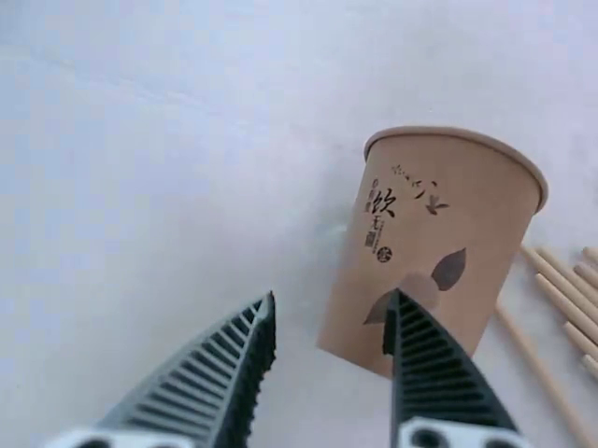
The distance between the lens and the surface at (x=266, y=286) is 188 millimeters.
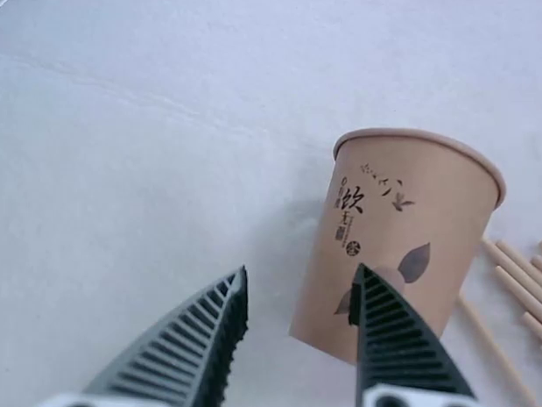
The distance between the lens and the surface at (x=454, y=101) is 213 millimeters.
